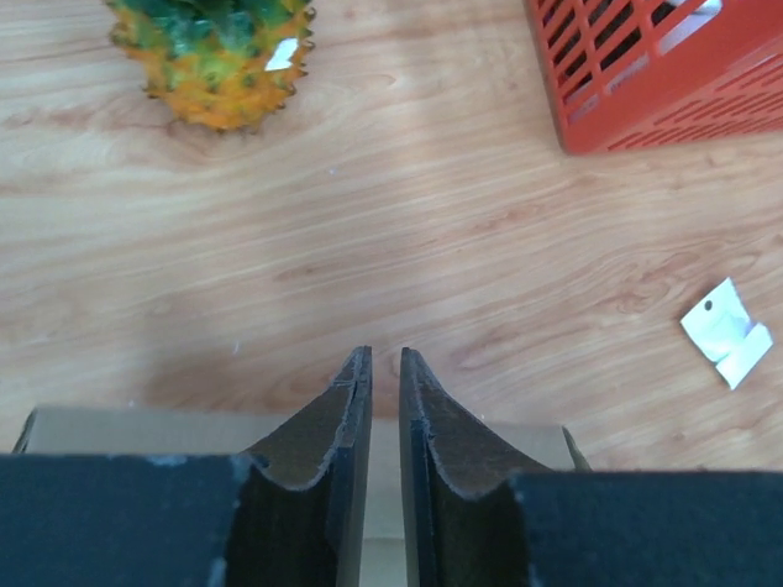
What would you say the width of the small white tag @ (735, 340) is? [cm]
My estimate is 6.2 cm.
